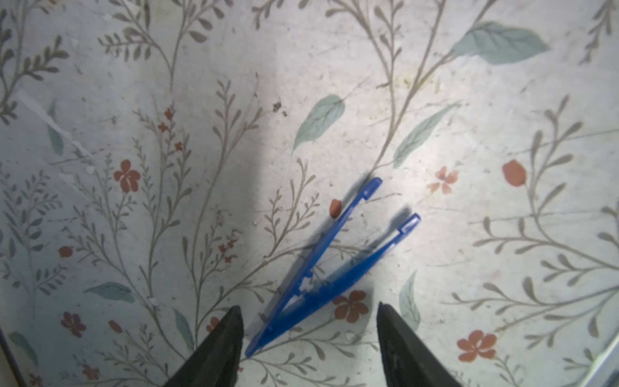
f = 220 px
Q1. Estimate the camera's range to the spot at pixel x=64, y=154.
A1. 0.105 m

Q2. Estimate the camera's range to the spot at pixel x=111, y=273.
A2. 0.120 m

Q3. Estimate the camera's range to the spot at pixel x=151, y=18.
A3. 0.085 m

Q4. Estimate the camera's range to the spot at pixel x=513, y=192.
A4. 0.087 m

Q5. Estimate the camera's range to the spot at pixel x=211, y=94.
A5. 0.090 m

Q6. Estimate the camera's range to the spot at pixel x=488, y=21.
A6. 0.074 m

